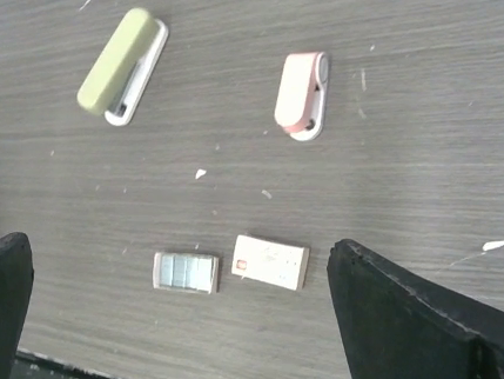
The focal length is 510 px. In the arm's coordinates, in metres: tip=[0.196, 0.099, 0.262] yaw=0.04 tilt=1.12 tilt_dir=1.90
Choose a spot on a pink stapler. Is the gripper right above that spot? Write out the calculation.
Pink stapler: at (300, 106)
Going straight down, the gripper lands at: (365, 258)
Gap right in the picture ≈ -0.031 m
Gap up in the picture ≈ 0.107 m
Picture right, in the arm's axes = (cos(yaw), sin(yaw)) = (cos(0.04), sin(0.04)) = (0.999, 0.040)
Picture up, in the arm's axes = (-sin(yaw), cos(yaw)) = (-0.040, 0.999)
Move = gap right × picture right + gap up × picture up = -0.031 × (0.999, 0.040) + 0.107 × (-0.040, 0.999) = (-0.035, 0.106) m
Goal = tip + move = (0.196, 0.099) + (-0.035, 0.106) = (0.161, 0.205) m
Length of the move = √((-0.035)² + 0.106²) = 0.112 m
Lined up (within 0.02 m)? 0.112 ≥ 0.02, so no
